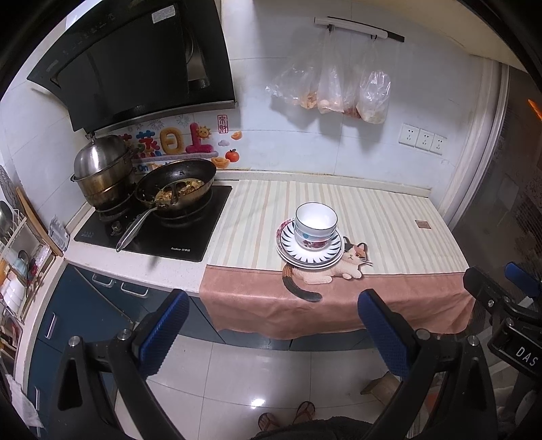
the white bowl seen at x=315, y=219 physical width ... 111 mm
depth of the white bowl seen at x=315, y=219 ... 537 mm
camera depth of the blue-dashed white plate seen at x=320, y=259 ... 553 mm
